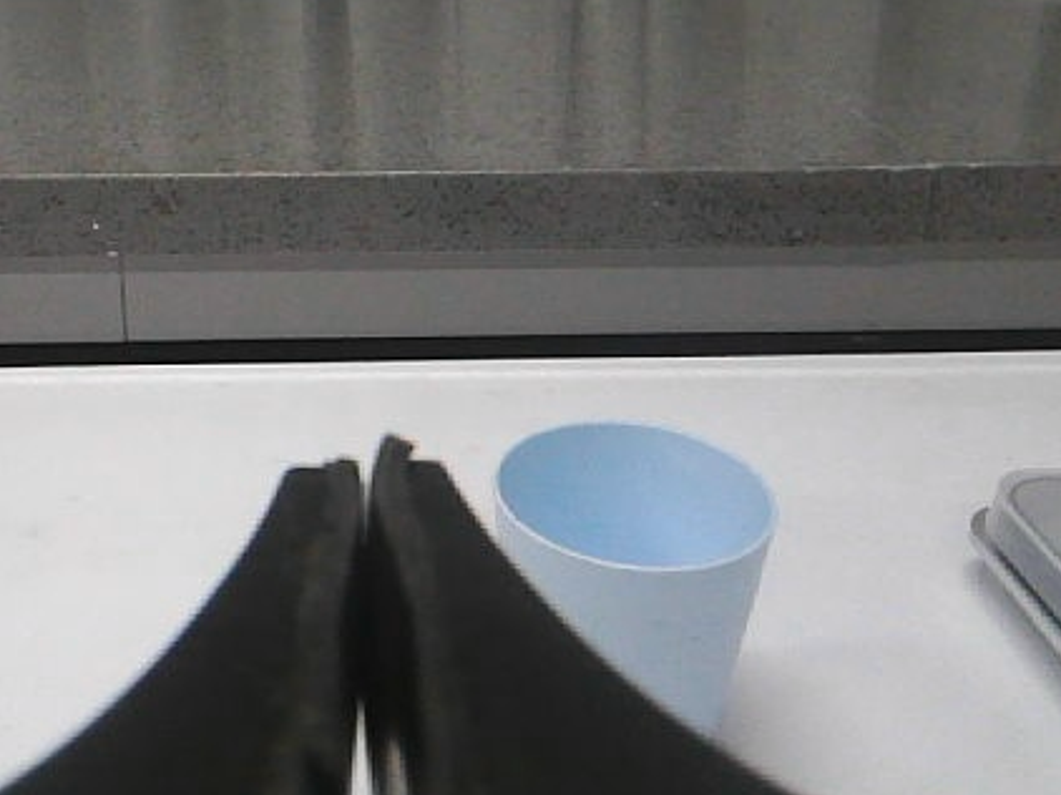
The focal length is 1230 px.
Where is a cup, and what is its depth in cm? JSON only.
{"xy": [637, 569], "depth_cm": 30.8}
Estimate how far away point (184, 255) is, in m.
0.574
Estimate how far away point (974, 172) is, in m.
0.565
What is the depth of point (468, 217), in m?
0.565
